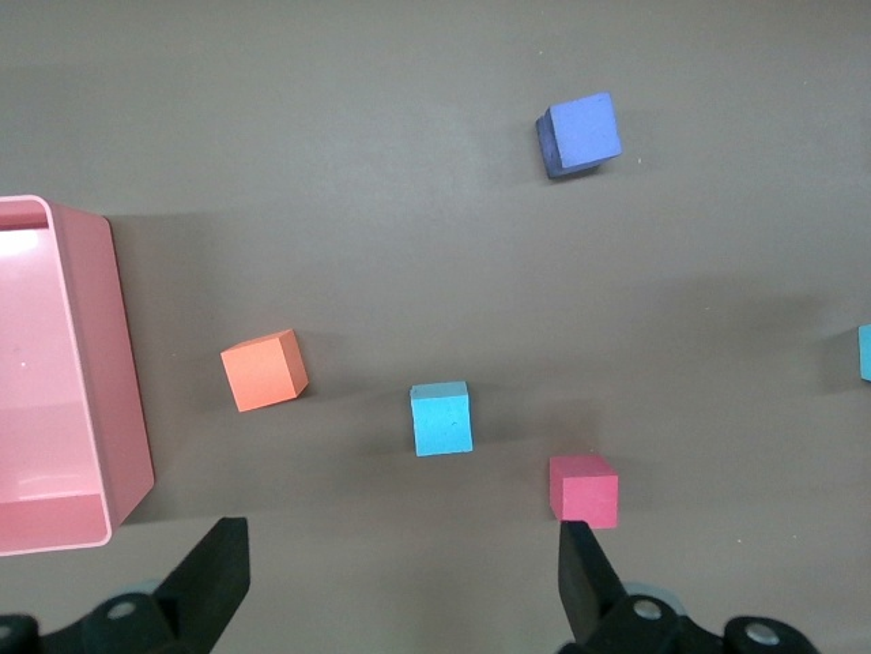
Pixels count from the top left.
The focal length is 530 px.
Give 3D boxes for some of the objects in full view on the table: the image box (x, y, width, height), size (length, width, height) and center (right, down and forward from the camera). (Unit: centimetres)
light blue cube: [536, 93, 86, 85]; [6.7, 6.3, 6.2]; [13.7, -18.5, 52.2] cm
orange cube: [222, 330, 87, 81]; [6.7, 6.5, 6.1]; [-17.0, 4.0, 54.5] cm
light blue cube: [410, 382, 64, 74]; [6.5, 5.7, 6.3]; [0.6, 9.1, 55.7] cm

